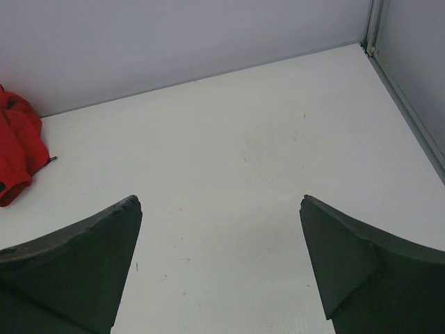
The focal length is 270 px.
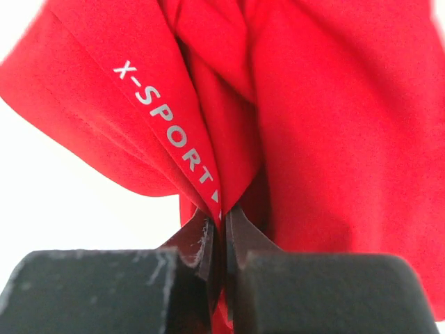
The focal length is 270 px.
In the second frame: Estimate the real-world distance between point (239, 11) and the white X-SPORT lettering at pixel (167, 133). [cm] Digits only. 7.0
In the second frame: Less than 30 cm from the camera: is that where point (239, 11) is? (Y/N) Y
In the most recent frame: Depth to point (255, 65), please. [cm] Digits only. 12.9
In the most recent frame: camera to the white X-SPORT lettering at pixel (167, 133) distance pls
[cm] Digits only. 10.8
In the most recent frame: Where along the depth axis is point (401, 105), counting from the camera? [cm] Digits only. 13.7
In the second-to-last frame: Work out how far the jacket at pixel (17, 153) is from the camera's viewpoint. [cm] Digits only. 61.4
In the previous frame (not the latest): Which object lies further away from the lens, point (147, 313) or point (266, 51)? point (266, 51)
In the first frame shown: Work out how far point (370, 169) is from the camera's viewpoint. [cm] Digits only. 43.9
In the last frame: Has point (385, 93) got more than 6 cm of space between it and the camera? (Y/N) Y
